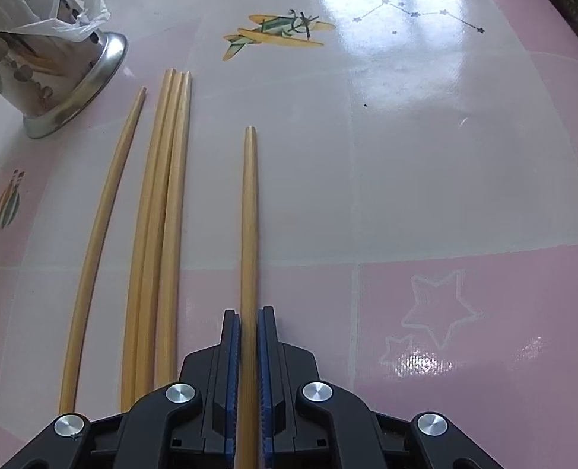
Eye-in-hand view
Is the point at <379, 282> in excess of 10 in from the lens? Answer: no
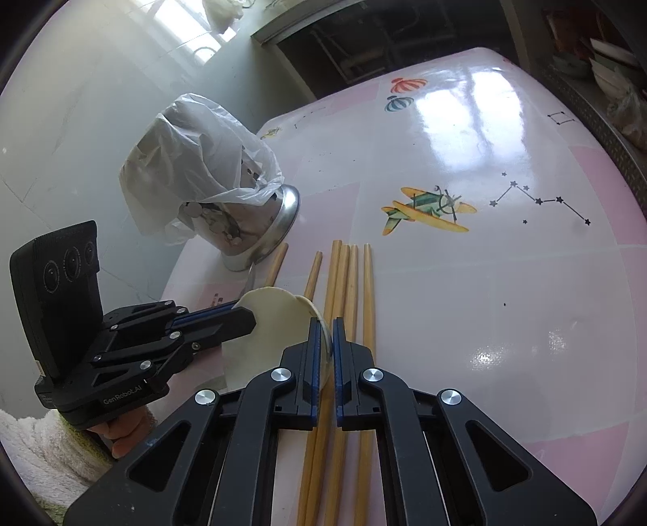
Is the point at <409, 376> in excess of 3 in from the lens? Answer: yes
